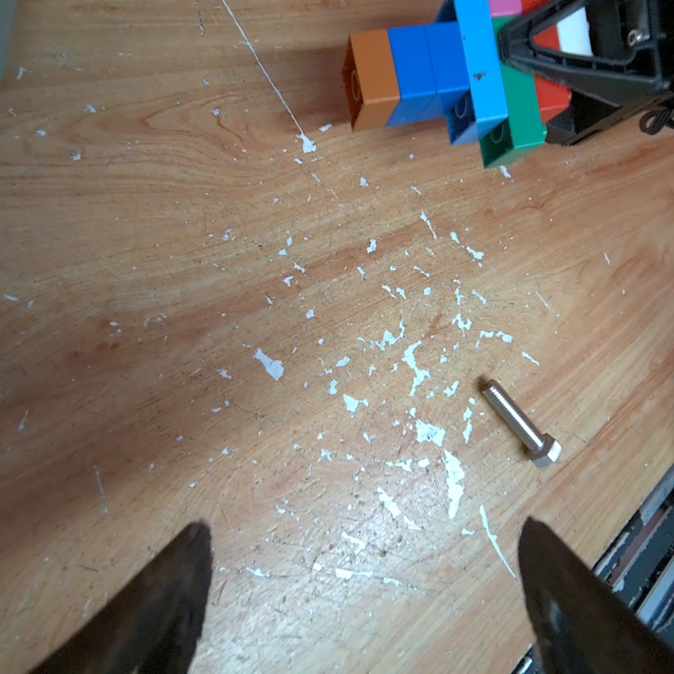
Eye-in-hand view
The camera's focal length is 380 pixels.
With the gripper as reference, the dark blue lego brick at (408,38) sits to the right.
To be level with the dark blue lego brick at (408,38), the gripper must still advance 19.3 centimetres.
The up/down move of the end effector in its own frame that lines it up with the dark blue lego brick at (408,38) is 12.7 centimetres up.
